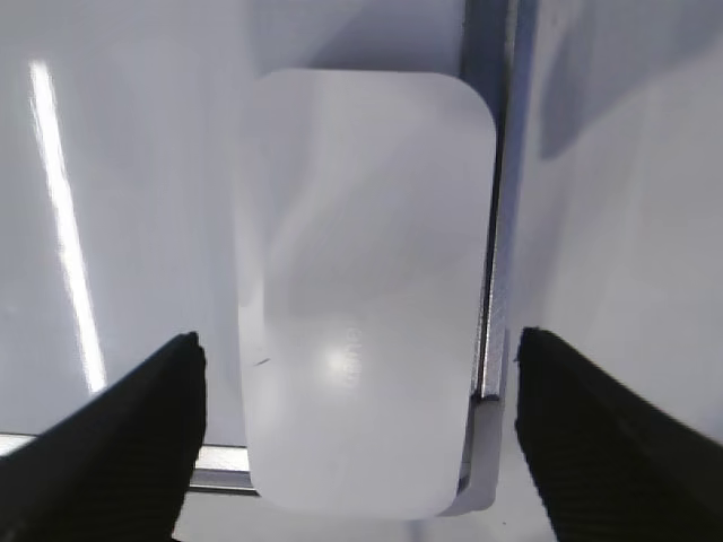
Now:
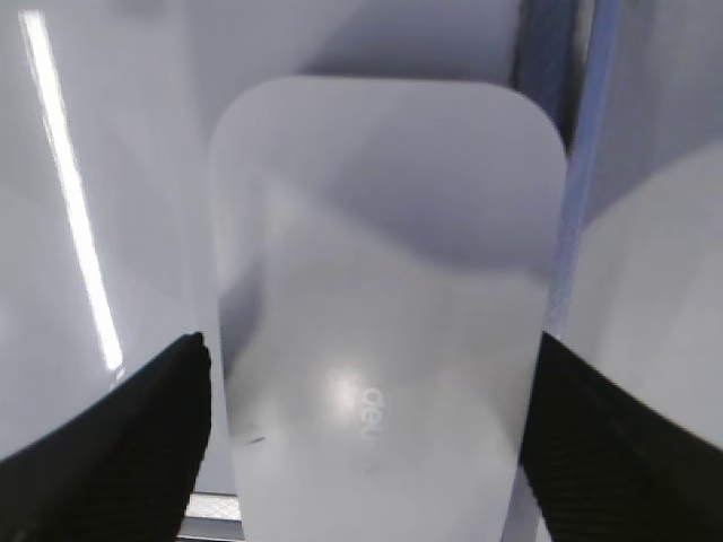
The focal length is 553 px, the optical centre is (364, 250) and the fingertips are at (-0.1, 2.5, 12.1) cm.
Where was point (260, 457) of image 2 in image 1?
[265, 380]
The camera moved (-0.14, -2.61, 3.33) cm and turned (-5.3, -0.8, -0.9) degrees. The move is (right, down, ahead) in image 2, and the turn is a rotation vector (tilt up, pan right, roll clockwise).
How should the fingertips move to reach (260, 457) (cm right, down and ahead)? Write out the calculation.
In image 1: (265, 380)
Lens distortion: small
Corrected for the turn = (265, 380) rotated by (5.3, 0.8, 0.9) degrees = (273, 325)
Parallax in y = 325 - 457 = -132 px
Pixels from centre = 325 - 250 = 75 px
Depth = (focal length · move down - pixels from centre · move ahead) / parallax = (553 · (-2.61) - 75 · 3.33) / (-132) = (-1443.33 - 249.75) / (-132) = -1693.08 / (-132) = 12.8 cm
Right of the camera = (x - centre x) · depth / focal length = (260 - 364) · 12.8 / 553 = -2.4 cm
Down from the camera = (y - centre y) · depth / focal length = (457 - 250) · 12.8 / 553 = 4.8 cm
From the fingertips = (right, down, depth) - fingertips = (-2.4, 4.8, 12.8) - (-0.1, 2.5, 12.1) = (-2.3, 2.3, 0.7) cm
Between the fingers? no
